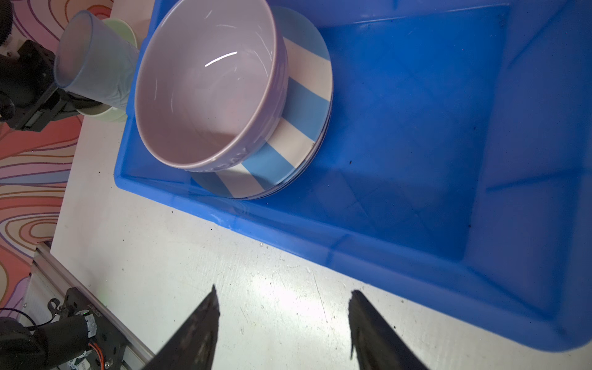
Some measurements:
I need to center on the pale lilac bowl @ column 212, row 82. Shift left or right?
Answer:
left
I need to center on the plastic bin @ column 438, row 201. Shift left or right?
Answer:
right
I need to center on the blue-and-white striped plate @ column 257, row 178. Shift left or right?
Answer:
left
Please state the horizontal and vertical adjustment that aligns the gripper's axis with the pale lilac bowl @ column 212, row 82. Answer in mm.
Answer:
left: 79 millimetres / up: 77 millimetres
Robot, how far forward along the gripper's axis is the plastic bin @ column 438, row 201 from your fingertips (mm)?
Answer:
94 millimetres
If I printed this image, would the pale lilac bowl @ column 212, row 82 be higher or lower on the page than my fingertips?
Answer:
higher
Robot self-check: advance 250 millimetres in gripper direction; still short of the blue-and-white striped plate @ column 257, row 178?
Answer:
nope
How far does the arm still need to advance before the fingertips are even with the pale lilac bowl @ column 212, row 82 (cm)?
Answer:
20.1 centimetres
